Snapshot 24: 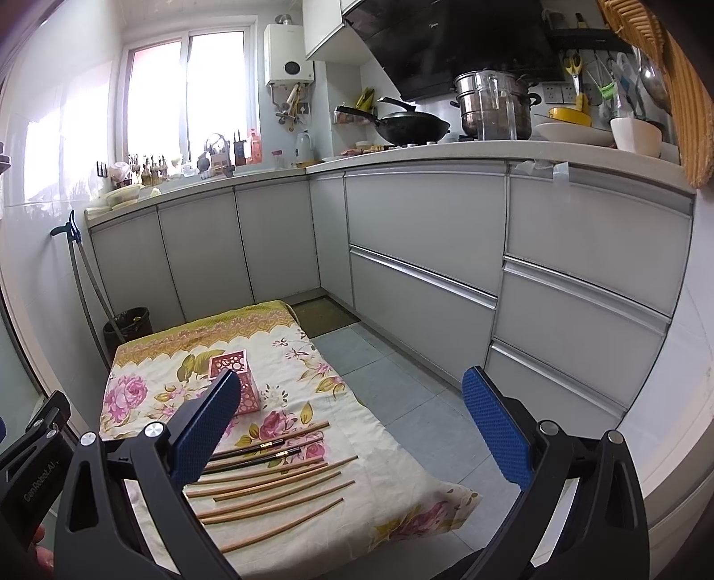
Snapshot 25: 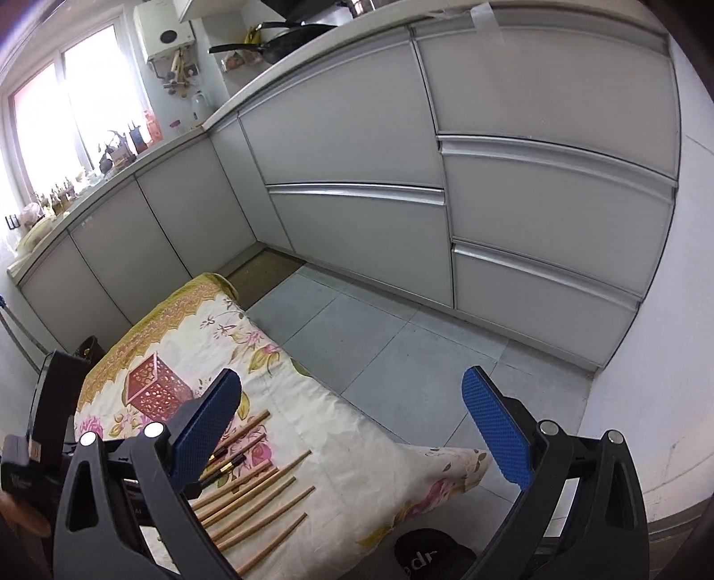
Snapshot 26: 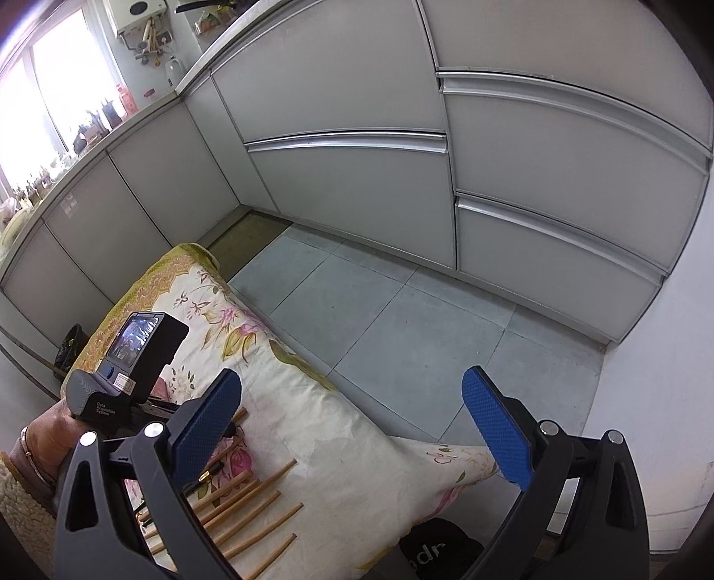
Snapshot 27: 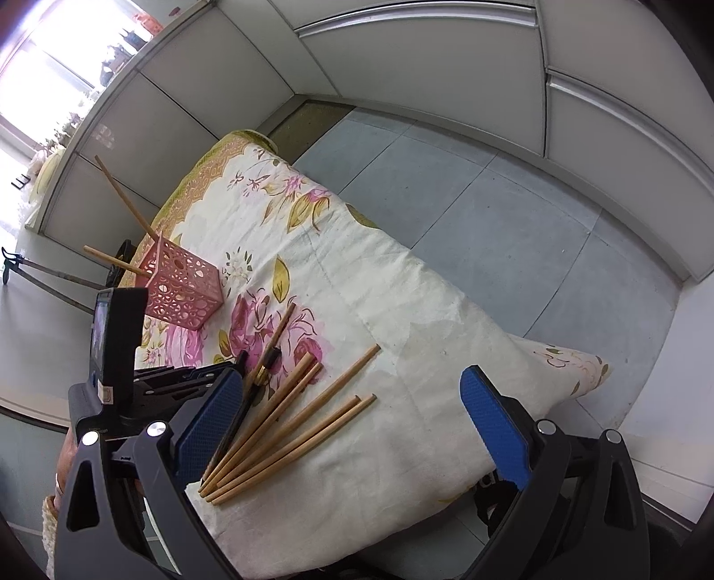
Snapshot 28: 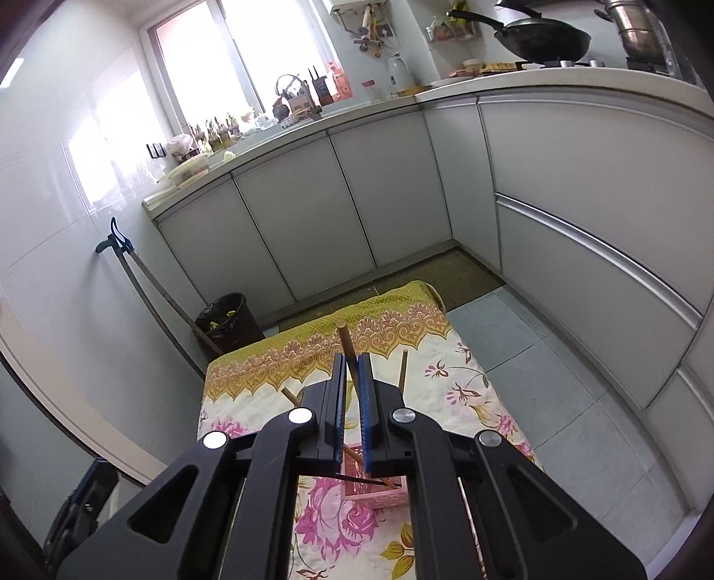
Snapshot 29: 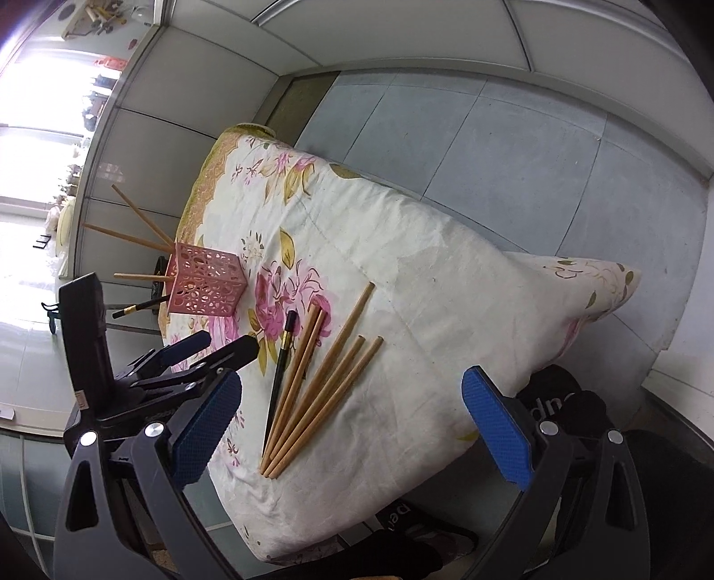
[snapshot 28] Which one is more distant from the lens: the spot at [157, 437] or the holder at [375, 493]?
The spot at [157, 437], I'd say.
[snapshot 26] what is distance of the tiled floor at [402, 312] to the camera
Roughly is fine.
Roughly 69 cm.
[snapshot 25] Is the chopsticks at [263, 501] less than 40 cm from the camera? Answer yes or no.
yes
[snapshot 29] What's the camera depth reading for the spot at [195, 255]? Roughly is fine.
32 cm from the camera.
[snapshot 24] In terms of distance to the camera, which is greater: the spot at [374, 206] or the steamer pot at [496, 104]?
Farther: the spot at [374, 206]
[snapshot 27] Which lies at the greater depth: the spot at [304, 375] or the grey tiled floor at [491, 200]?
The grey tiled floor at [491, 200], I'd say.
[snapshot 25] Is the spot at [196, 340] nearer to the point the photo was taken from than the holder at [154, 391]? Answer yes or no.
no
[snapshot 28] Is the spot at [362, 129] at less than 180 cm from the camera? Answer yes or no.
yes
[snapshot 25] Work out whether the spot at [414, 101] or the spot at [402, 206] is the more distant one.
The spot at [402, 206] is further.
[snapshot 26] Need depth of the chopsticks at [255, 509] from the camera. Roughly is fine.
About 20 cm.
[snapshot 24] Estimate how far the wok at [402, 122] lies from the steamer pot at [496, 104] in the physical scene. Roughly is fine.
It comes to 49 cm.
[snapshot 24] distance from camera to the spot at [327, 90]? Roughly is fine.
Roughly 144 cm from the viewpoint.
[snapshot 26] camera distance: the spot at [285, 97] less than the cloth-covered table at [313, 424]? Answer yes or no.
no
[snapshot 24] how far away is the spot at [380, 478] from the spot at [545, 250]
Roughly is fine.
Roughly 53 cm.
